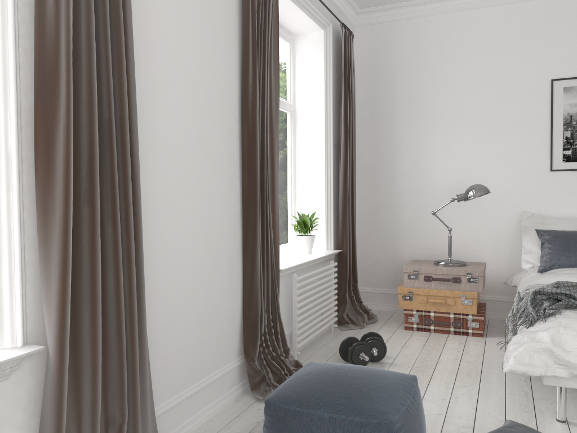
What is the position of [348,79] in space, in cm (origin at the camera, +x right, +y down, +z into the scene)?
(55, -125, 457)

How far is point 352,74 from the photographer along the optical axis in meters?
4.64

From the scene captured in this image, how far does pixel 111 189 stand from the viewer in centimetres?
175

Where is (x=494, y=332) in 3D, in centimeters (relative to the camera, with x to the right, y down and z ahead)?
(174, 98, 422)

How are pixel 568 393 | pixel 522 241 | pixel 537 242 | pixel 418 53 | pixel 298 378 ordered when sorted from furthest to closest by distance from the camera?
pixel 418 53
pixel 522 241
pixel 537 242
pixel 568 393
pixel 298 378

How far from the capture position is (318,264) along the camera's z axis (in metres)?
4.13

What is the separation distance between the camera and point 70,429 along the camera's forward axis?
1.67 metres

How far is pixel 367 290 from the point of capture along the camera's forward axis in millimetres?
5147

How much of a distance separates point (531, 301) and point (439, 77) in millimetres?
2690

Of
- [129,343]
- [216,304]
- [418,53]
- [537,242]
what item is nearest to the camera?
[129,343]

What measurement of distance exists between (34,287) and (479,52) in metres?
4.35

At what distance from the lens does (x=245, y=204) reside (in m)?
2.93

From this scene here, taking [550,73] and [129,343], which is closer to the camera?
[129,343]

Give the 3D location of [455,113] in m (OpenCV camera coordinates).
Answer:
(1.58, -0.98, 4.76)

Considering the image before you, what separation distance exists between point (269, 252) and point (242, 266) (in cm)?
22

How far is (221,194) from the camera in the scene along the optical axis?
2.75m

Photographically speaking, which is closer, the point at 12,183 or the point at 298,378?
the point at 12,183

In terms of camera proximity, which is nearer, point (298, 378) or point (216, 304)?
point (298, 378)

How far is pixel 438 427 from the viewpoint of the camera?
248cm

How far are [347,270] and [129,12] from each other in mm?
3097

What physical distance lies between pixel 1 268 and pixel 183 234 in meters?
0.94

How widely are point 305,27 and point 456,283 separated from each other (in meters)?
2.52

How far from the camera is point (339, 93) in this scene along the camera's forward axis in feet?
15.3
